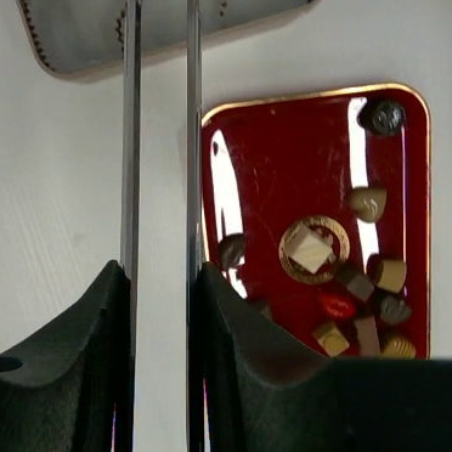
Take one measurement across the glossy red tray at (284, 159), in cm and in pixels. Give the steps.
True size ≈ 16.8 cm
Edge pixels: (203, 220), (428, 220)
Apparent size = 428 - 203 = 225 px
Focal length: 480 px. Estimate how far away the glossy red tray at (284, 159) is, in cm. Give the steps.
Distance = focal length · true size / apparent size = 480 · 16.8 / 225 = 35.8 cm
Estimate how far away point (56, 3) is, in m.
0.305
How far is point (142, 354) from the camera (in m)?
0.396
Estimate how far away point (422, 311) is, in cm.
36.9
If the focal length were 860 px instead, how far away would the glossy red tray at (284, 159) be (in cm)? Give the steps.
Distance = focal length · true size / apparent size = 860 · 16.8 / 225 = 64.2 cm
